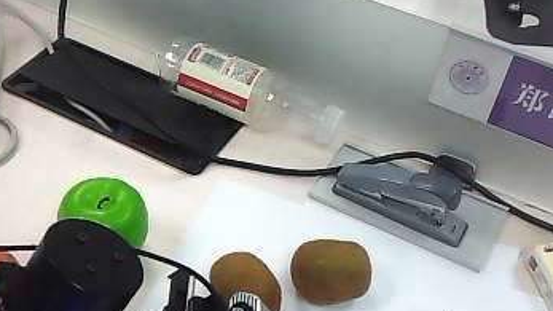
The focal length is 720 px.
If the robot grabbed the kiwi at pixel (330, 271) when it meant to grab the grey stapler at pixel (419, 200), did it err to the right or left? left
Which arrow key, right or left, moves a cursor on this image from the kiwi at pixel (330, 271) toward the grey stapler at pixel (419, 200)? right
